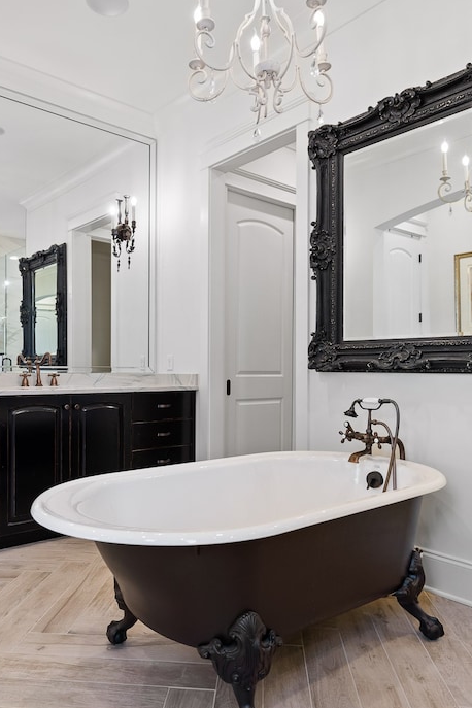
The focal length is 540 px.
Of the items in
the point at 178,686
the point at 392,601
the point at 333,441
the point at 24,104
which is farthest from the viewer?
the point at 24,104

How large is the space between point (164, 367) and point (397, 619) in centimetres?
237

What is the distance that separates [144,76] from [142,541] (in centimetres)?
324

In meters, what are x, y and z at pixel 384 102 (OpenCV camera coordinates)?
(0.70, -1.17, 2.61)

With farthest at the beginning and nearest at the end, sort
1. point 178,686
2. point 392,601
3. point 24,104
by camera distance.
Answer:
point 24,104
point 392,601
point 178,686

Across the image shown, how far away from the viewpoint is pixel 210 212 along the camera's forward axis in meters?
3.63

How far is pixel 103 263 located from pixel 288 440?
1891 mm

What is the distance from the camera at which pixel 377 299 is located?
8.79 ft

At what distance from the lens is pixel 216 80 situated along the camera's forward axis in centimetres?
356

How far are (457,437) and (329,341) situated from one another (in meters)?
0.80

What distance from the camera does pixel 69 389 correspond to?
310cm

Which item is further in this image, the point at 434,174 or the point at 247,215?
the point at 247,215

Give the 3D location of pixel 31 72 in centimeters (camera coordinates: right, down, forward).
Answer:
(-128, -176, 342)

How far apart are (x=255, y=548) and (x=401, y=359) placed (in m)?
1.39

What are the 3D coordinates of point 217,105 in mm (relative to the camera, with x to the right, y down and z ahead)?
(-122, -1630, 3628)

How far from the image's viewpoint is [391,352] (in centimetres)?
258

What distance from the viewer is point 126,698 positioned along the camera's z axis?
1554mm

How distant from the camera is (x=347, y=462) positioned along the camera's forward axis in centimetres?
240

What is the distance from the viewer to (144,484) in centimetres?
202

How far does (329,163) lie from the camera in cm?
288

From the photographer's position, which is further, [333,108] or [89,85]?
[89,85]

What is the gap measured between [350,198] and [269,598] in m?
2.03

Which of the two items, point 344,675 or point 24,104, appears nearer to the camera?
point 344,675
